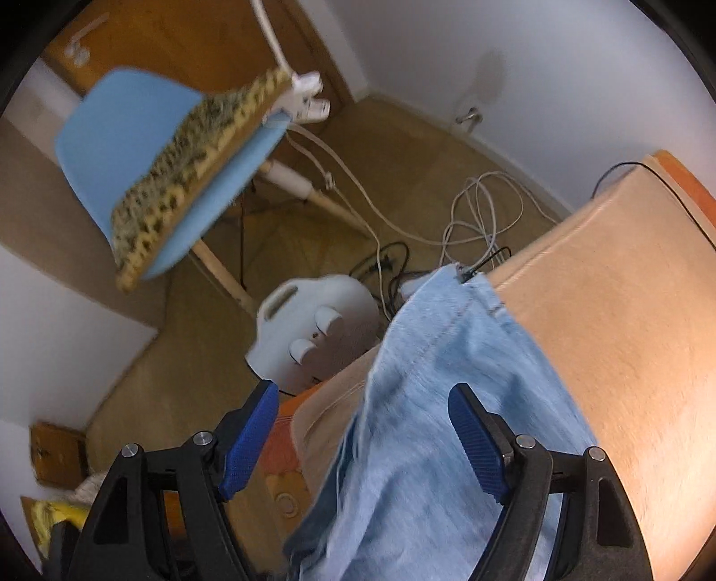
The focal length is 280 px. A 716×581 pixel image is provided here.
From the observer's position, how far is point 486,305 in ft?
0.542

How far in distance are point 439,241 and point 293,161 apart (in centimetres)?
63.1

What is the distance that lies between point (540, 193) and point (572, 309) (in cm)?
49.3

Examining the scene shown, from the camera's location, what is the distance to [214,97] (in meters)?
0.337

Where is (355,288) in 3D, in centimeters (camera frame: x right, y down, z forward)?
(-0.8, -2.8, 43.7)

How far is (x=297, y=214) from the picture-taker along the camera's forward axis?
76.0 centimetres

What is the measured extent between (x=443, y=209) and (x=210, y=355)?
0.780 meters

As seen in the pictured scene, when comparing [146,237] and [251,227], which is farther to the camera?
[251,227]

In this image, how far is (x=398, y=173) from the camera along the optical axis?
662mm

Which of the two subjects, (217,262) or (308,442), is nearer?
(308,442)

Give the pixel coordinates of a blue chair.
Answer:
(125, 134)

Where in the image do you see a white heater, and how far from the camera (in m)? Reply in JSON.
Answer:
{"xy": [313, 331], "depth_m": 0.398}

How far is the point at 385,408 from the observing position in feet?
0.518

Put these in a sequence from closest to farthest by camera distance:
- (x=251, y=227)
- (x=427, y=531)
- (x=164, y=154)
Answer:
(x=427, y=531), (x=164, y=154), (x=251, y=227)

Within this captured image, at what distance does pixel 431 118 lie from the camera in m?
0.698

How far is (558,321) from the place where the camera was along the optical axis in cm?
15.8

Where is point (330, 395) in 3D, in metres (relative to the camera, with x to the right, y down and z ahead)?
(-0.022, 0.066, 0.198)

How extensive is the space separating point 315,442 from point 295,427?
21mm

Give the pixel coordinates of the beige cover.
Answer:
(604,313)

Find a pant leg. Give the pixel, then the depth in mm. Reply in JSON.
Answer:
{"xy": [425, 349], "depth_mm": 165}

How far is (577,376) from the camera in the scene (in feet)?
0.454
